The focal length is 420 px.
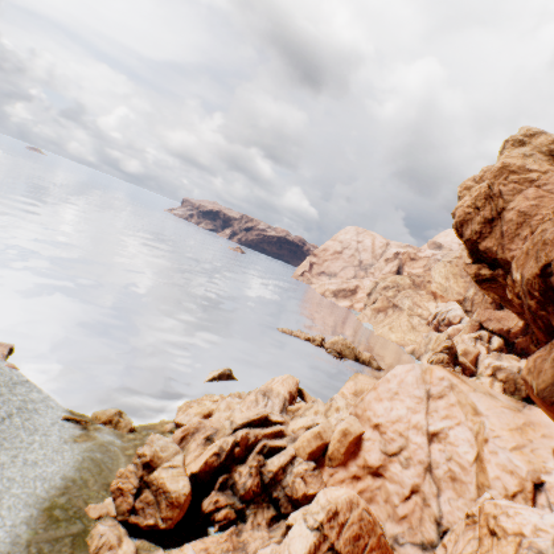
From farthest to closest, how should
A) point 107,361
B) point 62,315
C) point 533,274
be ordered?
point 62,315
point 107,361
point 533,274

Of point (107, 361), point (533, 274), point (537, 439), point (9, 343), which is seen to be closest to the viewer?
point (533, 274)

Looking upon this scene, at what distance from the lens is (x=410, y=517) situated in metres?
19.1

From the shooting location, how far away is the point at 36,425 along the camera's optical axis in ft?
78.1

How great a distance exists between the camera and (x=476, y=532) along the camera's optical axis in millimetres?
15851

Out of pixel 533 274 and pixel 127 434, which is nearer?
pixel 533 274

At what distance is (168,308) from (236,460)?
36.7 m

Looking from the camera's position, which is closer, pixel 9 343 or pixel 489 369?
pixel 9 343

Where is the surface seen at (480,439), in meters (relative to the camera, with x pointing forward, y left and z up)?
(17.72, -8.57, -6.71)

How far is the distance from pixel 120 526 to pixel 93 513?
1.29m

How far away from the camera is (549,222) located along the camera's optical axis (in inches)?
697

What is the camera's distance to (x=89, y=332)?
132 ft

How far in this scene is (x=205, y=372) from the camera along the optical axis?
134 ft

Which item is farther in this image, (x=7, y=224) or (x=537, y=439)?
(x=7, y=224)

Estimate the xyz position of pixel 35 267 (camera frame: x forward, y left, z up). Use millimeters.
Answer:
(52581, 27206, 1536)

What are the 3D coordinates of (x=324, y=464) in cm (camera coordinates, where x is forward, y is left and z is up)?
(2189, -248, -901)

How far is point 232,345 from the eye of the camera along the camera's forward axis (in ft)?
168

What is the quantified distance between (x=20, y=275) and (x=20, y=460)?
3255 cm

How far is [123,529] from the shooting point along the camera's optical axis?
1895cm

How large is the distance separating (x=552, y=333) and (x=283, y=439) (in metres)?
14.1

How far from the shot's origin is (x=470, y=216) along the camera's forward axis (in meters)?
49.2

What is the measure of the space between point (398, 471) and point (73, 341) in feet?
91.5

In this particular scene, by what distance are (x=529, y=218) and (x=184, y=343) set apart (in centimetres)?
3830
